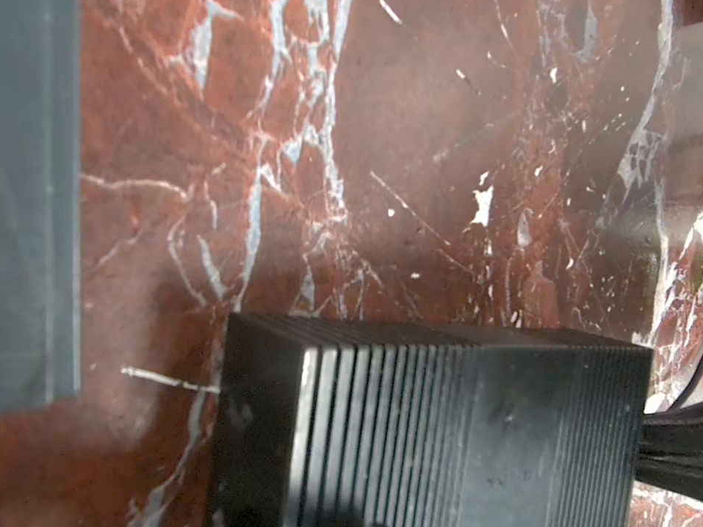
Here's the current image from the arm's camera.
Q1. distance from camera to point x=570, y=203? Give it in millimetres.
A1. 185

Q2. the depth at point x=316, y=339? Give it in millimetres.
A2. 90

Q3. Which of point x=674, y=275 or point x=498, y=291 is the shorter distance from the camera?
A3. point x=498, y=291

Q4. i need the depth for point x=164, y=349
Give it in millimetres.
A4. 94

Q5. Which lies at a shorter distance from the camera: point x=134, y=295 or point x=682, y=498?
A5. point x=134, y=295

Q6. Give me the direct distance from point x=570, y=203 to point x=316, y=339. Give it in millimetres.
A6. 130

